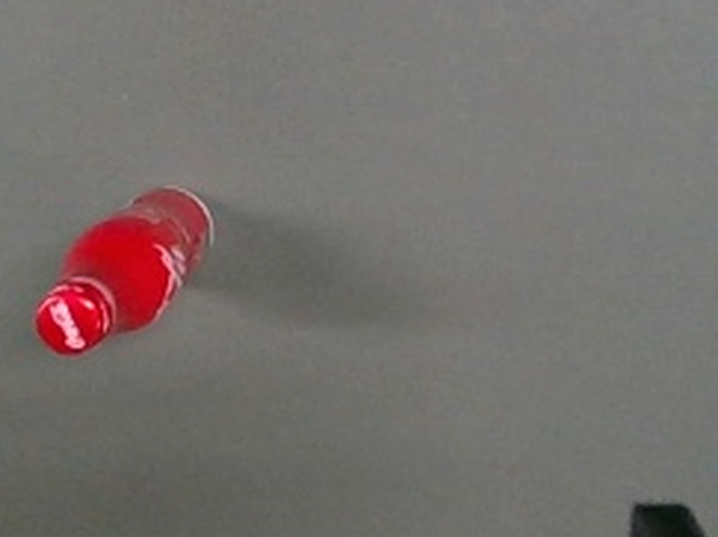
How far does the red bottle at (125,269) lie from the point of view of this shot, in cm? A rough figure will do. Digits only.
49
